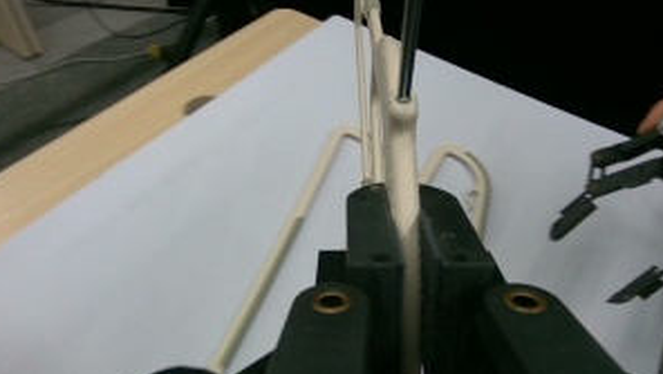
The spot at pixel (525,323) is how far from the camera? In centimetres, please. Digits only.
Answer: 6
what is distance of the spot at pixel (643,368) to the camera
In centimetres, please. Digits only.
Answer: 37
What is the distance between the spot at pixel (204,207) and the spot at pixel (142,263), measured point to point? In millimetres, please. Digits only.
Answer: 74
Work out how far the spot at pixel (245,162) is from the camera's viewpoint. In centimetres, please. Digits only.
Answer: 50
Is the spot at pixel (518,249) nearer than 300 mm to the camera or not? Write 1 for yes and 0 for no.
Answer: 0
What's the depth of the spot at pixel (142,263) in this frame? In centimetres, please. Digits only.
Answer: 41
